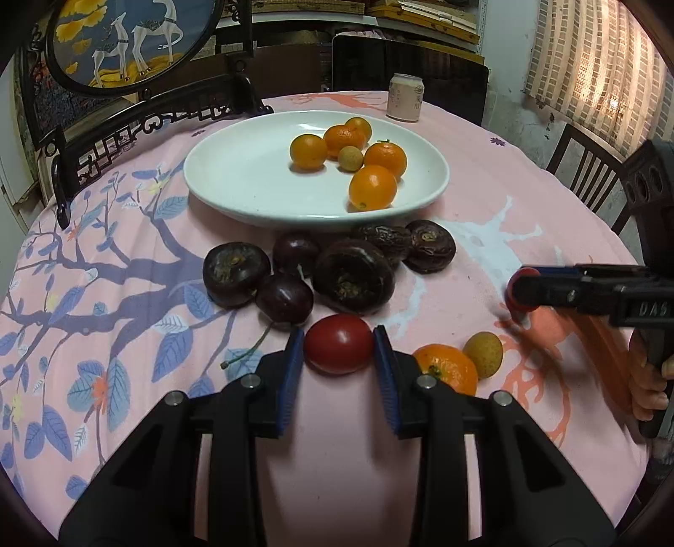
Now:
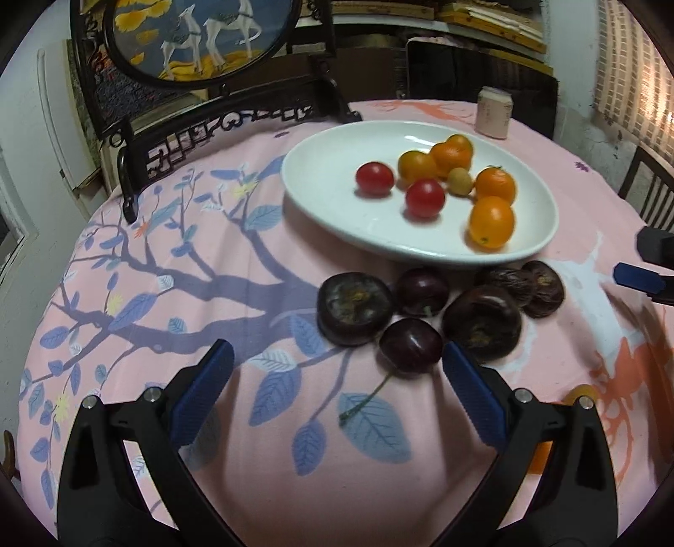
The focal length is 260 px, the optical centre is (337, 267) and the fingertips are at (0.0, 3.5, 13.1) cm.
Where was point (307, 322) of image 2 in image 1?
[198, 291]
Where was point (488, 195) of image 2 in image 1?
[370, 164]
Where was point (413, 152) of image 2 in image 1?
[304, 136]
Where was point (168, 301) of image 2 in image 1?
[93, 290]
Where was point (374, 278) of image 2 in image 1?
[252, 245]
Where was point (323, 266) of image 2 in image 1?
[215, 242]
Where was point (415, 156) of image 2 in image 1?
[306, 138]
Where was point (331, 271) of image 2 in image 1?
[218, 244]
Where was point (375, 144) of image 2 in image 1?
[273, 134]
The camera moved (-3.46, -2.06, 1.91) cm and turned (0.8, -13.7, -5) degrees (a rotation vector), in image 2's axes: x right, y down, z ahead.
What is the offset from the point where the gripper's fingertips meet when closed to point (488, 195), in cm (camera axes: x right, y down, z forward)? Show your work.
Match in image 1: (370, 164)
Lens distortion: too large to triangulate
Depth by eye ≈ 18.5 cm
Right of the camera ≈ 12.7 cm
Down from the camera ≈ -6.1 cm
From the fingertips = (right, down, depth) - fingertips = (12.7, -6.1, 18.5) - (0.0, 3.5, 13.1) = (12.7, -9.6, 5.4) cm
If I closed now, would that point be between the fingertips? no
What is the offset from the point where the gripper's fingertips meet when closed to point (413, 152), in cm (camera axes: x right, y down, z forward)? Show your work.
Match in image 1: (304, 136)
Lens distortion: too large to triangulate
Depth by eye ≈ 20.7 cm
Right of the camera ≈ 6.7 cm
Down from the camera ≈ -10.1 cm
From the fingertips = (right, down, depth) - fingertips = (6.7, -10.1, 20.7) - (0.0, 3.5, 13.1) = (6.7, -13.6, 7.6) cm
If I closed now, would that point be between the fingertips? no
